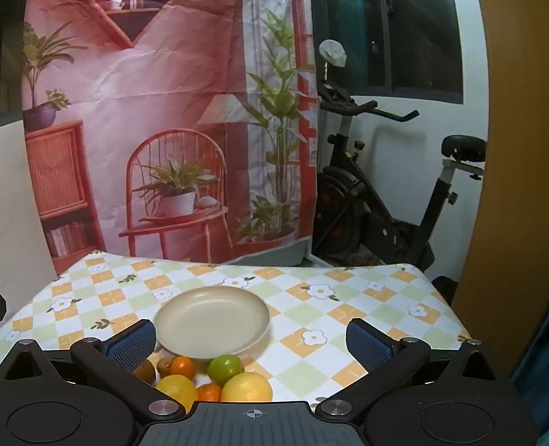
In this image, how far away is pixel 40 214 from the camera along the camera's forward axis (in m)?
0.751

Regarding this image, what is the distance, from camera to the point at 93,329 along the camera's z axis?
437mm

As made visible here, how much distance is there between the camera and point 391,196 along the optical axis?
5.063ft

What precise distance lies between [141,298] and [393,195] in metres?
1.393

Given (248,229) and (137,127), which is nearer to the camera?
(137,127)

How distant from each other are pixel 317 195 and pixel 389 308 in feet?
3.596

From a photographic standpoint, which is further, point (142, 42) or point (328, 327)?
point (142, 42)

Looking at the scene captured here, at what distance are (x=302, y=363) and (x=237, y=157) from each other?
946 millimetres

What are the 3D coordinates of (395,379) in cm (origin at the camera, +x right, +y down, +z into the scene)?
(3.2, 3.9, 6.3)

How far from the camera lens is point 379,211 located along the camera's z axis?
4.205 ft

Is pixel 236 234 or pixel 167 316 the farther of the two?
pixel 236 234

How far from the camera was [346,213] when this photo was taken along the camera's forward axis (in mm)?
1468

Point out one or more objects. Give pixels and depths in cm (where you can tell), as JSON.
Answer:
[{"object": "exercise bike", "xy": [382, 213], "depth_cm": 123.6}, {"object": "plate", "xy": [212, 322], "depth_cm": 47.5}, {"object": "pear", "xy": [144, 371]}, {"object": "kiwi", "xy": [165, 364], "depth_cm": 35.0}, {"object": "printed backdrop", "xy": [146, 115], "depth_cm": 91.1}]

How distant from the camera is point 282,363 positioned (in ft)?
1.285

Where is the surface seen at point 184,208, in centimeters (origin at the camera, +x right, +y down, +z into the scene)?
(-34.9, -5.9, 110.4)

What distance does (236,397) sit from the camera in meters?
0.284

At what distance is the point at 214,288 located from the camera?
0.540m

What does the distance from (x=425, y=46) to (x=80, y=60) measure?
5.229ft
